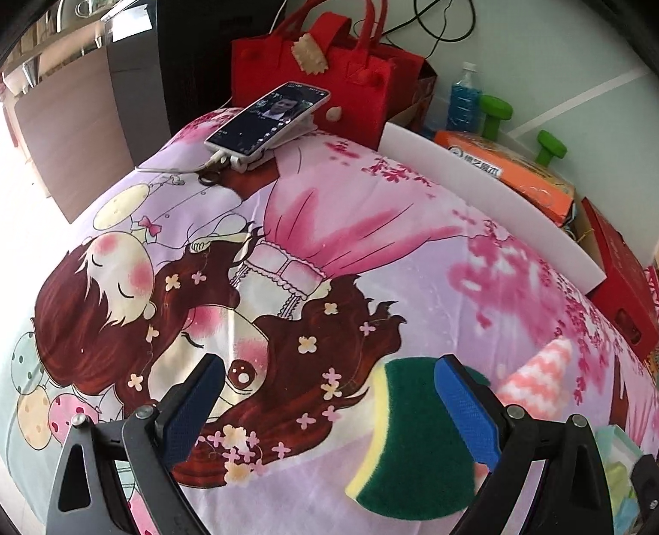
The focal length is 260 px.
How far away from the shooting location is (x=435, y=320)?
19.1 cm

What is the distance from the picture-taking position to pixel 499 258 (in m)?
0.24

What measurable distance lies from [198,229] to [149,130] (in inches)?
17.35

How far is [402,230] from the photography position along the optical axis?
0.787ft

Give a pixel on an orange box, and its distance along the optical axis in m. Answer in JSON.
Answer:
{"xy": [514, 173], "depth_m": 0.283}

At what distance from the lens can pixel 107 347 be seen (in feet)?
0.44

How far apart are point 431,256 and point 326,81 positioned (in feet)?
0.98

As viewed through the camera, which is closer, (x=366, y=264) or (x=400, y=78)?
(x=366, y=264)

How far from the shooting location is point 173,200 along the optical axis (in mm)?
207

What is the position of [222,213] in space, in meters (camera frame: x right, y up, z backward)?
(-0.093, 0.048, -0.215)

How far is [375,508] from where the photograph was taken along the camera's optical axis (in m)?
0.09

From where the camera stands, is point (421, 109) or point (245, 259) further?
point (421, 109)

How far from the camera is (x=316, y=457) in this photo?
12.6 centimetres

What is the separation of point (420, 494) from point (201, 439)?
130 millimetres

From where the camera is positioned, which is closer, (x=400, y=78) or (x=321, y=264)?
(x=321, y=264)

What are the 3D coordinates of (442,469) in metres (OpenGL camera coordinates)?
(0.062, -0.109, -0.102)

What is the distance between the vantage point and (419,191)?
0.28m

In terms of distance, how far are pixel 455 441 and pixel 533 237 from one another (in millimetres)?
303
